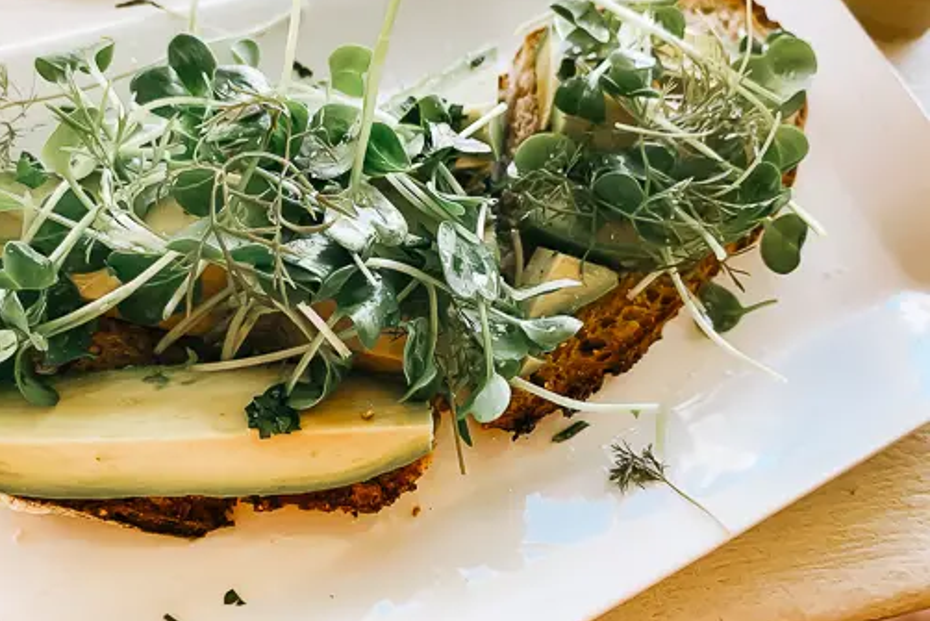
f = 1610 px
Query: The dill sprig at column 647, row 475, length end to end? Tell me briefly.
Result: Around 29 millimeters, longest side.
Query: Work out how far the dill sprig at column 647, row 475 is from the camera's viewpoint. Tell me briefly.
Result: It's about 334 millimeters away.
